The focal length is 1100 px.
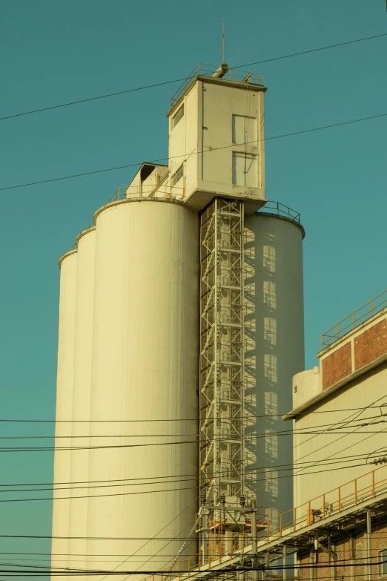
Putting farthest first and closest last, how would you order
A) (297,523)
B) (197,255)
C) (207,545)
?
(197,255) > (207,545) > (297,523)

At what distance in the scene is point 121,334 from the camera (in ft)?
200

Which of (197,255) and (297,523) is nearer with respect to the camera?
(297,523)

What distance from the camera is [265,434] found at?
6100cm

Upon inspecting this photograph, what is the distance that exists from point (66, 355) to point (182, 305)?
46.0 ft

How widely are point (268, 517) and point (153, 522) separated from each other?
6.25 metres

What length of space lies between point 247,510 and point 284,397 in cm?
1912

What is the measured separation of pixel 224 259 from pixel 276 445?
10826 millimetres

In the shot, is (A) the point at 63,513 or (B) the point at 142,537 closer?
(B) the point at 142,537

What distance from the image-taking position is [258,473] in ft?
197

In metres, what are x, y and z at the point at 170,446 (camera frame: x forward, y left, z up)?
(58.78, 1.21, -8.32)

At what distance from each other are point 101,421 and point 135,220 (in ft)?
37.8

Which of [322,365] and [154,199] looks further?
[154,199]

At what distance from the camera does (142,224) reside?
62.4 metres

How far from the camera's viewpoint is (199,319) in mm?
62469

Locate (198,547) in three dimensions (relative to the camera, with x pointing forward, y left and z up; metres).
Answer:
(58.31, -0.26, -13.60)

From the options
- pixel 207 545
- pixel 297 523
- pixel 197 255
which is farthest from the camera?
pixel 197 255

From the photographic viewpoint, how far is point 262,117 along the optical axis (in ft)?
212

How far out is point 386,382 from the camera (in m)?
44.6

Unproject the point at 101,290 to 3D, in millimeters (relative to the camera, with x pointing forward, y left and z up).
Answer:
(63188, 5301, 0)

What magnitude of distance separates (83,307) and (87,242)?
4.76 m

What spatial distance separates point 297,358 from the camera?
2514 inches

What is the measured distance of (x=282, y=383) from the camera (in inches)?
2466
